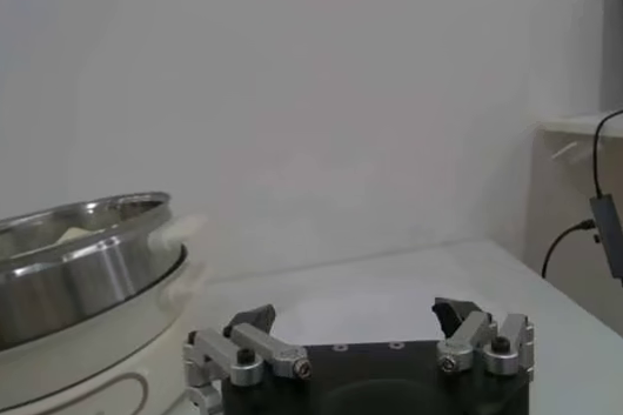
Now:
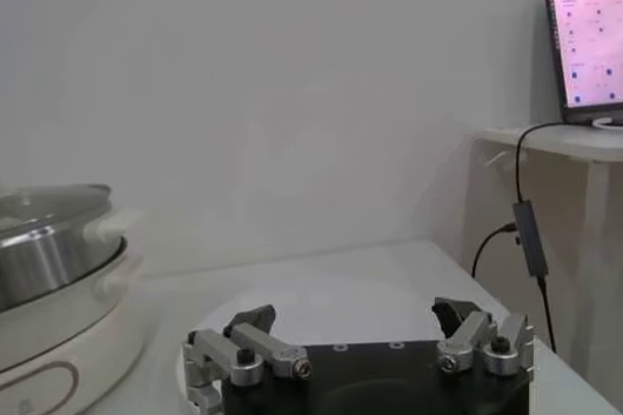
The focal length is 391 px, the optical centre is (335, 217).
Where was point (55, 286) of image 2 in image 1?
[123, 297]
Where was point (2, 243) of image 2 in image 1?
[73, 255]
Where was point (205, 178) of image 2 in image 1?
[256, 182]
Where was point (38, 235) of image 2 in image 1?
[105, 246]
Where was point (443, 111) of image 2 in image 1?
[503, 101]
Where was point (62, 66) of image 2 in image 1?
[118, 76]
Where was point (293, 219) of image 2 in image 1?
[346, 221]
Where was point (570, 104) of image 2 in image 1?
out of view
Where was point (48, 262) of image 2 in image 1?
[116, 273]
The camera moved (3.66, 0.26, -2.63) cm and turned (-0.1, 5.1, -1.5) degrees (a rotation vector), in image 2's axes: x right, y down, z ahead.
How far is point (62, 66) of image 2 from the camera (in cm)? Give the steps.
Same point in image 1: (118, 76)
Lens distortion: small
Corrected for the turn = (118, 76) rotated by (0.1, -5.1, 1.5) degrees = (74, 61)
Shift in x = 74 - 62 = 12 px
Pixels from centre = 74 - 335 = -261 px
Depth = (focal length * move right - pixels from centre * move ahead) / shift = (391 * 3.66 - (-261) * (-2.63)) / 12 = (1431.06 - 686.43) / 12 = 744.63 / 12 = 62.1 cm
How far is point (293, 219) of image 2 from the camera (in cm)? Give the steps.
Same point in image 1: (346, 221)
Lens distortion: small
Corrected for the turn = (346, 221) rotated by (0.1, -5.1, 1.5) degrees = (311, 220)
Shift in x = 311 - 293 = 18 px
Pixels from centre = 311 - 335 = -24 px
Depth = (focal length * move right - pixels from centre * move ahead) / shift = (391 * 3.66 - (-24) * (-2.63)) / 18 = (1431.06 - 63.12) / 18 = 1367.94 / 18 = 76.0 cm
